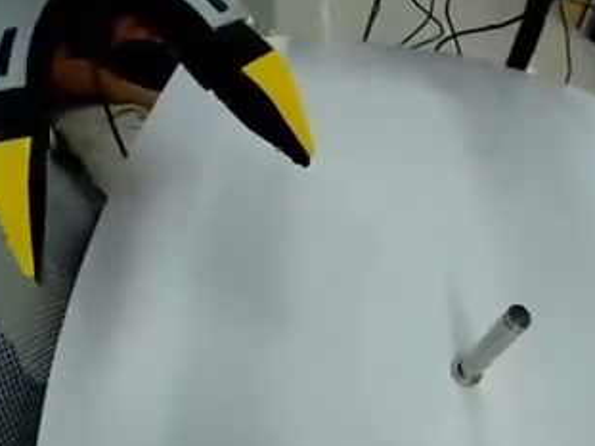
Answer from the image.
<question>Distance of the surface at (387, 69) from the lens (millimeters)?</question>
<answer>391 mm</answer>
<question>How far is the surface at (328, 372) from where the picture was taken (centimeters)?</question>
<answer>18.1 cm</answer>
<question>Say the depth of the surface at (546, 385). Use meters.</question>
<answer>0.174 m</answer>
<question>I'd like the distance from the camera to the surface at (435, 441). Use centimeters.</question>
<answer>15.8 cm</answer>
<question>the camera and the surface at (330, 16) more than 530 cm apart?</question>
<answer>No</answer>
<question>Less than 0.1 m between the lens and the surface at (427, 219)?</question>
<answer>No</answer>
